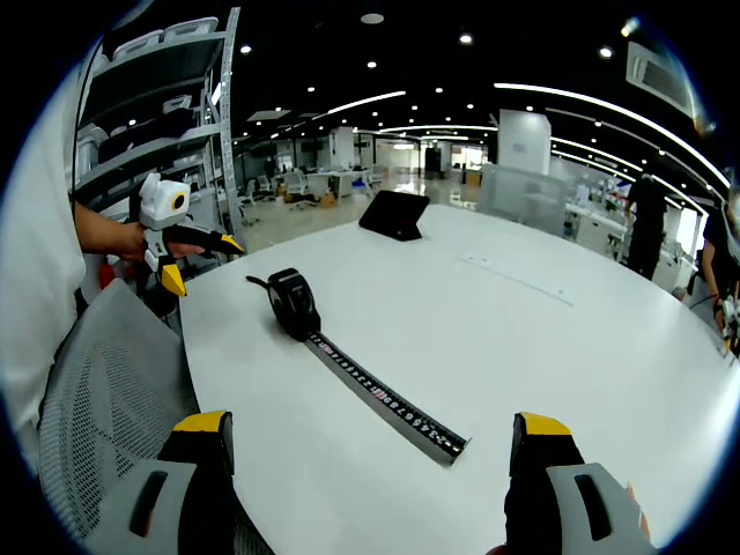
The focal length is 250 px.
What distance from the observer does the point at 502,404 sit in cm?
21.9

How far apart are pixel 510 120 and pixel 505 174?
363.8 centimetres

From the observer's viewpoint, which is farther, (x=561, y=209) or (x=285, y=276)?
(x=561, y=209)

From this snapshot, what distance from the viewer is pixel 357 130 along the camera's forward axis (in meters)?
4.984

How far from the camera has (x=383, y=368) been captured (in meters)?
0.276

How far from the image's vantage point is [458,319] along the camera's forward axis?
0.344 metres

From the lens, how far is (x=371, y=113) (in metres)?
4.829

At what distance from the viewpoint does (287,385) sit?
0.256 metres

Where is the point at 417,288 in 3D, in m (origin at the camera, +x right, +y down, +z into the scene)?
(0.077, -0.010, 0.420)

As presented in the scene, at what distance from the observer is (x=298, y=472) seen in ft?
0.550

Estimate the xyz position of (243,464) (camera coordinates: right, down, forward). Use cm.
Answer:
(-12.3, 16.1, 16.6)

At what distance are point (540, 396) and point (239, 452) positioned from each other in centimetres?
32.8

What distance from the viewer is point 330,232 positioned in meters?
0.707

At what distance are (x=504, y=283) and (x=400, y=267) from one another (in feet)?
0.694

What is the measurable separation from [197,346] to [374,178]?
518.9 cm

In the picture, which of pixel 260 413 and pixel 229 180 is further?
pixel 229 180

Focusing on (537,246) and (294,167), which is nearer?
(537,246)

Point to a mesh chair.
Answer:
(110, 405)
